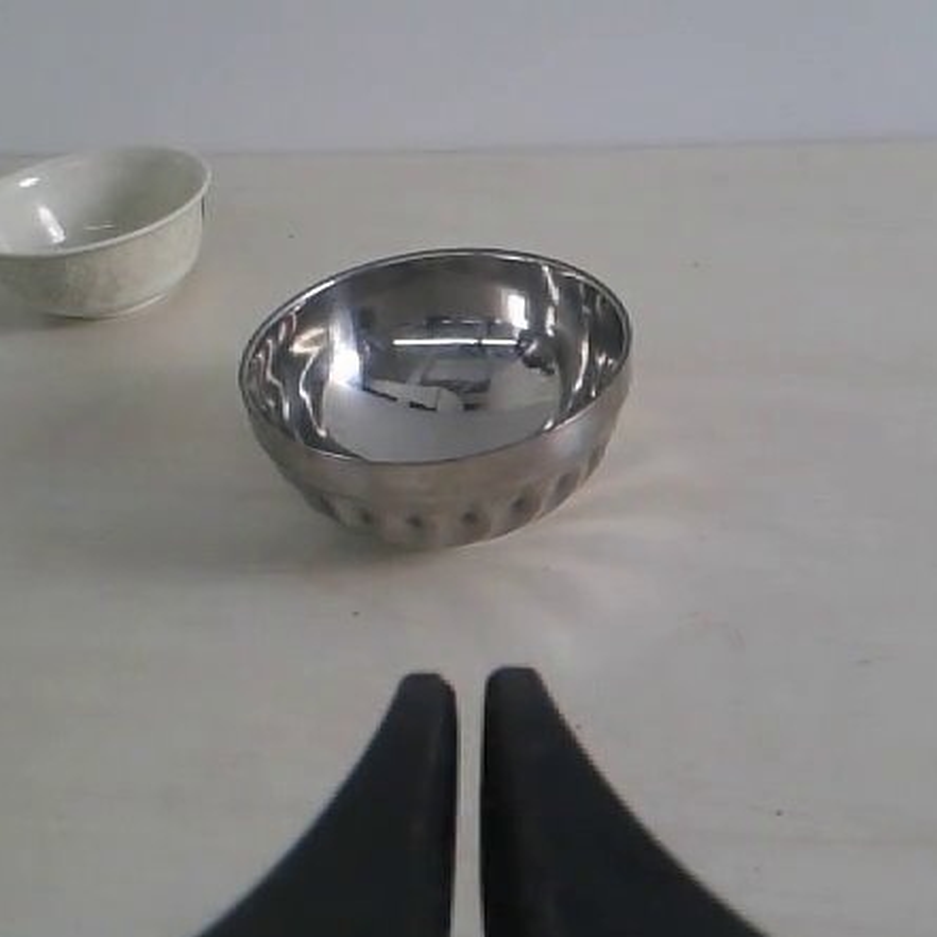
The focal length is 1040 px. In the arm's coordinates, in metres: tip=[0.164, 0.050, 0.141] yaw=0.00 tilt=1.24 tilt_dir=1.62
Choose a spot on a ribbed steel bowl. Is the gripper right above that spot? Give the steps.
Ribbed steel bowl: at (438, 394)
Spot straight below the gripper: below the image
Error right in the image ≈ -0.023 m
Error up in the image ≈ 0.239 m
Image right, in the arm's axes = (cos(yaw), sin(yaw)) = (cos(0.00), sin(0.00)) = (1.000, 0.000)
Image up, in the arm's axes = (-sin(yaw), cos(yaw)) = (0.000, 1.000)
Move = error right × image right + error up × image up = -0.023 × (1.000, 0.000) + 0.239 × (0.000, 1.000) = (-0.023, 0.239) m
Target = tip + move = (0.164, 0.050) + (-0.023, 0.239) = (0.141, 0.289) m
Length of the move = √((-0.023)² + 0.239²) = 0.240 m
Lined up (within 0.02 m)? 0.240 ≥ 0.02, so no
